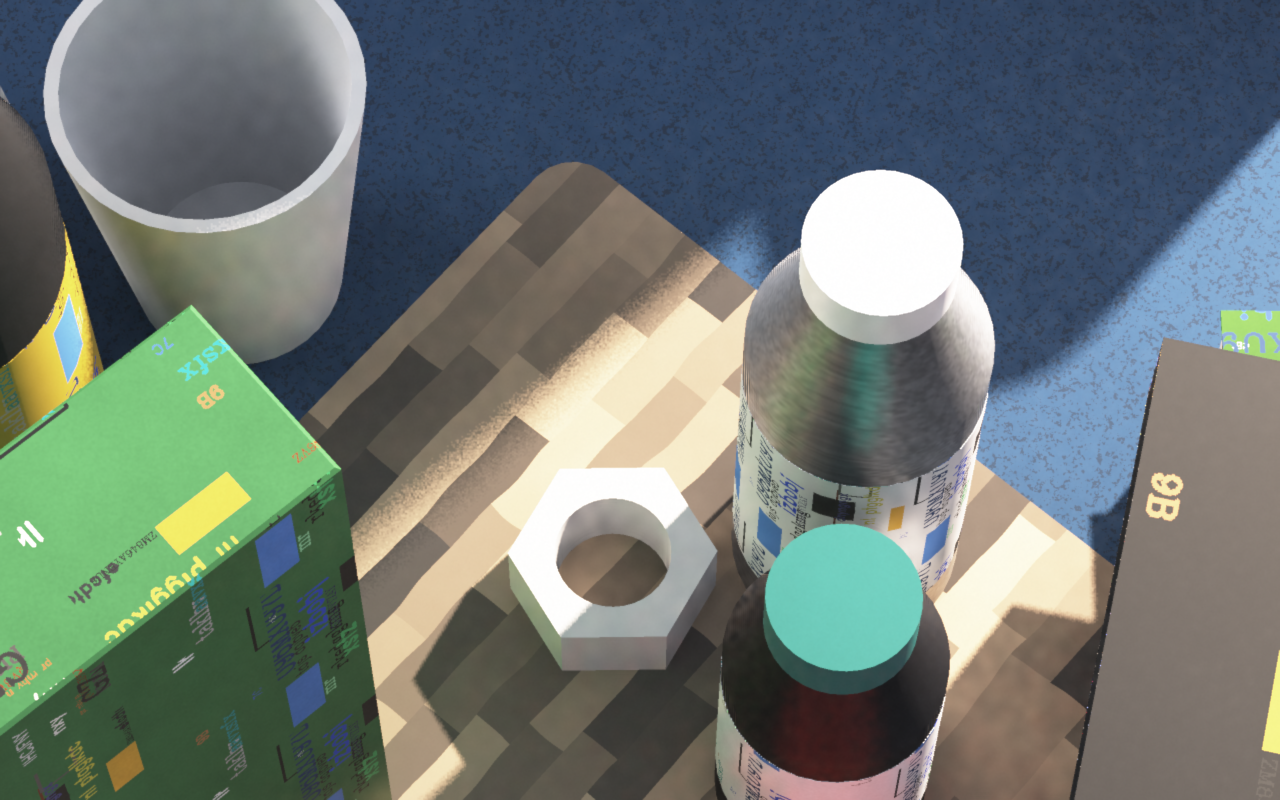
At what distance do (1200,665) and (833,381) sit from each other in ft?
0.33

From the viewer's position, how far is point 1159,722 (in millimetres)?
849

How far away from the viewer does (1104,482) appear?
93.9 centimetres

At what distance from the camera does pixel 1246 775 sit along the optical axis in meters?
0.84

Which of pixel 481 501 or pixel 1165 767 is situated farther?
pixel 481 501

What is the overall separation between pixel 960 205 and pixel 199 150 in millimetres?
171

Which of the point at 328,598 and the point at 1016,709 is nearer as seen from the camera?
the point at 328,598

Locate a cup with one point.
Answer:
[214, 151]

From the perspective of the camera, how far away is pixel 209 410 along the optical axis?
2.446ft

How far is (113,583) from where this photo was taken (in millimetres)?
732

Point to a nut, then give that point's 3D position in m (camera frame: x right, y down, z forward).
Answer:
(598, 513), at (-0.009, 0.024, 0.922)

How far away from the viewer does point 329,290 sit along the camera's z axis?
939 millimetres

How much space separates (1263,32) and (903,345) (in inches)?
8.34

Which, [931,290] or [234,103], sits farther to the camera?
[234,103]

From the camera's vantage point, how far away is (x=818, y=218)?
800 millimetres

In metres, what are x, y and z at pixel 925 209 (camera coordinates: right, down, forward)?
(0.053, -0.036, 0.801)

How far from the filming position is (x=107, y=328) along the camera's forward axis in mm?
953

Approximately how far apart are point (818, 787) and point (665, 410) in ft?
0.41

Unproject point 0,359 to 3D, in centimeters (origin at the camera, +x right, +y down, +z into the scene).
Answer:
(-12.2, -0.8, 82.0)
